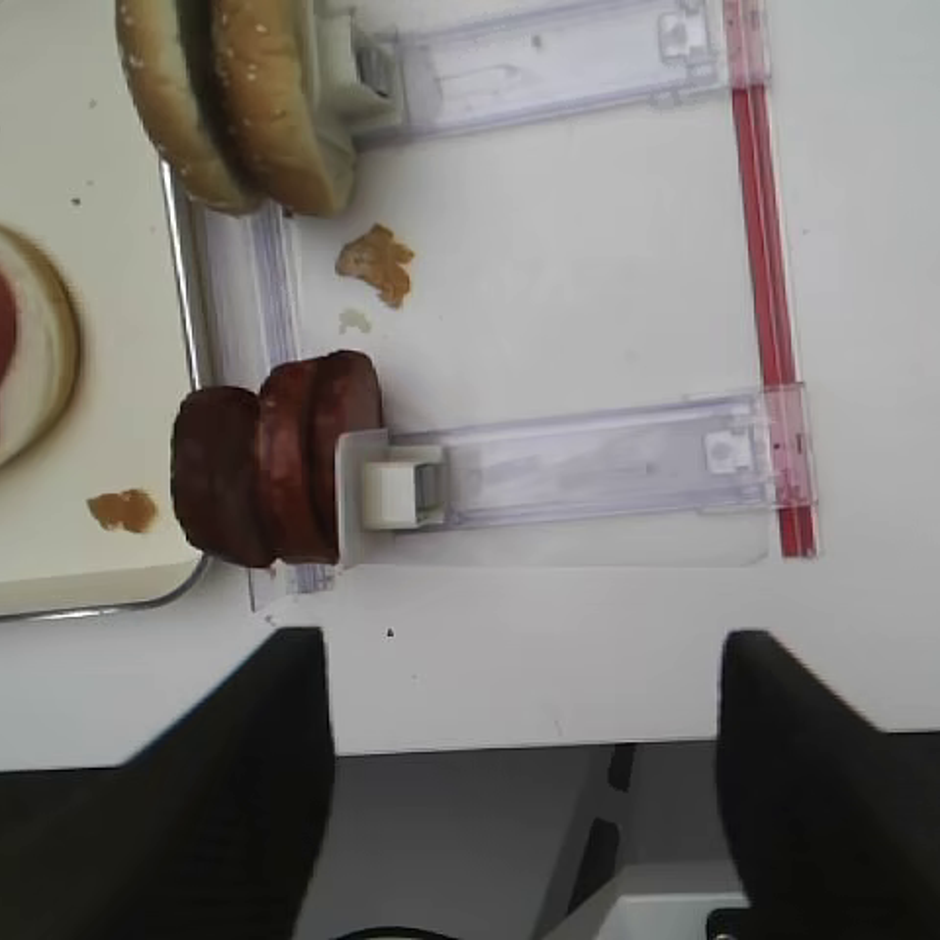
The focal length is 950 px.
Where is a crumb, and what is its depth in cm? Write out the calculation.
Pixel: (375, 259)
Opposite edges: (351, 243), (410, 280)
Span in the image = √((410 − 351)² + (280 − 243)²) = 70 px
Real span ≈ 2.4 cm
Depth = focal length × real span ÷ span in the image = 950 × 2.4 ÷ 70 = 32.6 cm
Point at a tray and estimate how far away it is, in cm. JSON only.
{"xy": [18, 126], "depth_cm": 34.0}
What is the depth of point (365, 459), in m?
0.281
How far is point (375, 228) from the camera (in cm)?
32.0
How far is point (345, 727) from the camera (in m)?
0.095
